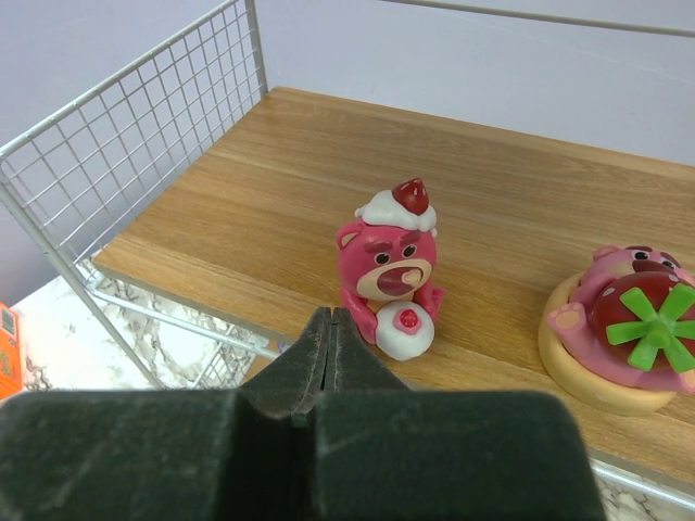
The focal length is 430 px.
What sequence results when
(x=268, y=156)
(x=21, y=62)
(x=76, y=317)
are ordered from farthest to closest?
(x=76, y=317) → (x=21, y=62) → (x=268, y=156)

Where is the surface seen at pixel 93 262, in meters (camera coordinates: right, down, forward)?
(-0.129, 0.000, 0.212)

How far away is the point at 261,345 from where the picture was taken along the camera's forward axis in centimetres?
19.2

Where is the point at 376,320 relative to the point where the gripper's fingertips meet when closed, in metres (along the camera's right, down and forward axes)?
(0.016, 0.002, 0.008)

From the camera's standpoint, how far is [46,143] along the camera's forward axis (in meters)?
0.470

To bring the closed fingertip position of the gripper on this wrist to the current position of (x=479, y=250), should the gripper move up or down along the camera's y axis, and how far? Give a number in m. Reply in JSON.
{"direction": "up", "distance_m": 0.026}

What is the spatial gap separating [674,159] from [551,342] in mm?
339

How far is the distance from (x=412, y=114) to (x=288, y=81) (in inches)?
16.65

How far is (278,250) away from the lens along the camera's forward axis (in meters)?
0.213

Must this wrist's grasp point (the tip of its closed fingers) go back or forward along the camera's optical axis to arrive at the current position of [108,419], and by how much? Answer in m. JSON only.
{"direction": "back", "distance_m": 0.116}

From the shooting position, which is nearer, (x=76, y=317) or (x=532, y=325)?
(x=532, y=325)

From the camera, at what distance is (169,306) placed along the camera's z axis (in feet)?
1.616

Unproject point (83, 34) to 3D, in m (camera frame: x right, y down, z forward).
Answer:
(-0.286, -0.244, 0.450)

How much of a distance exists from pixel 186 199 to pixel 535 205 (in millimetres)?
193

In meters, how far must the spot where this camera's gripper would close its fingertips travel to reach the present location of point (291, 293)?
0.051

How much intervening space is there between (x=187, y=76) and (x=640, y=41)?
514mm

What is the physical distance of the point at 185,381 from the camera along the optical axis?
1.423ft

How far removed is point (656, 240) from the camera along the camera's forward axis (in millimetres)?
209

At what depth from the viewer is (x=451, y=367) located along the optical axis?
0.556ft

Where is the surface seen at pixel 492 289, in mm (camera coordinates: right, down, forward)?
(64, 12, 193)

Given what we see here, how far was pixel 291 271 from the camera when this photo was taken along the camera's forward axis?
8.01 inches

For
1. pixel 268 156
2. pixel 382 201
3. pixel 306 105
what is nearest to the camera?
pixel 382 201

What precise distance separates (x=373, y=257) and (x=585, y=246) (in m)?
0.127

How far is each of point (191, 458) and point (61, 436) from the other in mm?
10

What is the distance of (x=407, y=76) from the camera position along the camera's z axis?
51.4 cm

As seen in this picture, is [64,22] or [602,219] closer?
[602,219]
